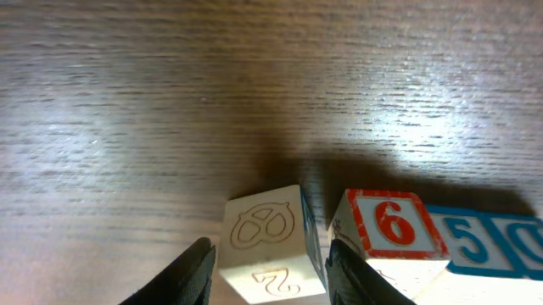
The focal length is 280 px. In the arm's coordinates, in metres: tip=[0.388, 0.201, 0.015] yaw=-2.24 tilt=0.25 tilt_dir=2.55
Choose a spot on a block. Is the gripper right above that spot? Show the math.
Block: pixel (382, 221)
Spot straight below the gripper: (268, 252)
Error right in the image ~ 0.039 m
Error up in the image ~ 0.009 m
Image right, in the arm's axes = (cos(yaw), sin(yaw)) = (cos(-2.24), sin(-2.24)) = (-0.620, -0.784)
Image up, in the arm's axes = (-sin(yaw), cos(yaw)) = (0.784, -0.620)
Move = error right * image right + error up * image up = 0.039 * (-0.620, -0.784) + 0.009 * (0.784, -0.620) = (-0.017, -0.036) m
New position = tip + move = (0.388, 0.201) + (-0.017, -0.036) = (0.371, 0.165) m
Length of the move = sqrt((-0.017)**2 + (-0.036)**2) = 0.040 m
Lined up (within 0.02 m)? 0.040 >= 0.02, so no
